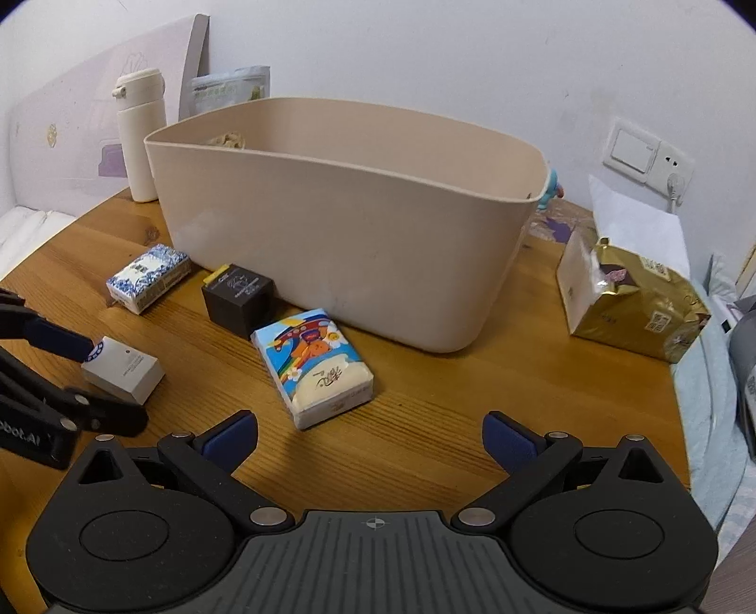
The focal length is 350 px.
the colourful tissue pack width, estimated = 0.049m
